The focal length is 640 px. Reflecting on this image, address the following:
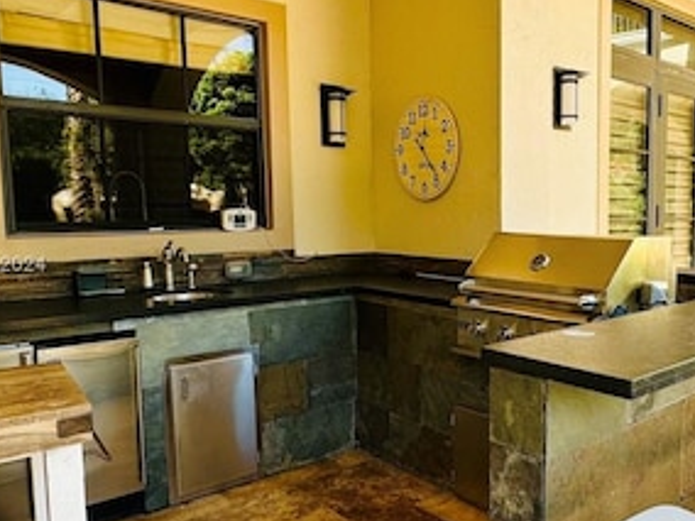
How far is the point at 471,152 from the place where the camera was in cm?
342

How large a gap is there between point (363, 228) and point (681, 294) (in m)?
2.19

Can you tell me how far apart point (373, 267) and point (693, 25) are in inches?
117

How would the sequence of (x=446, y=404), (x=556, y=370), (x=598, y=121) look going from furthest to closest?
(x=598, y=121) → (x=446, y=404) → (x=556, y=370)

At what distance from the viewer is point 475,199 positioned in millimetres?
3423

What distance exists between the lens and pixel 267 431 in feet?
11.0

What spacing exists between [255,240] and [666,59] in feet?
9.98

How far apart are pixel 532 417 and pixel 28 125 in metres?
3.03

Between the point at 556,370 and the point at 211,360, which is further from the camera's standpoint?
the point at 211,360

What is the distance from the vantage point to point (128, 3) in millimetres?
3656

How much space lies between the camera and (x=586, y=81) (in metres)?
3.56

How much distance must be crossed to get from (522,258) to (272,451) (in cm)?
163

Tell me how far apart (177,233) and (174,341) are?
884 millimetres

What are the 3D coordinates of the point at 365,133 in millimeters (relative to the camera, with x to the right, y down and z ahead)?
(171, -822, 4255)

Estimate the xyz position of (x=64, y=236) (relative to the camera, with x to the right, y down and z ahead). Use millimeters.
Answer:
(-1269, -114, 3546)

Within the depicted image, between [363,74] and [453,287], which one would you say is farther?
[363,74]

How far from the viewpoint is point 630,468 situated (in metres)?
1.44

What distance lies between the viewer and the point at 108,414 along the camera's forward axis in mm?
3014

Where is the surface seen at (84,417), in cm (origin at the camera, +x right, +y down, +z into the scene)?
(-63, 40, 187)

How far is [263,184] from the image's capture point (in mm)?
4022

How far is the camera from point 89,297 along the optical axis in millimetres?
3424

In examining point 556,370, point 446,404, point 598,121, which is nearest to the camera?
point 556,370

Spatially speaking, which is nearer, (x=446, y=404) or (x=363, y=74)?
(x=446, y=404)
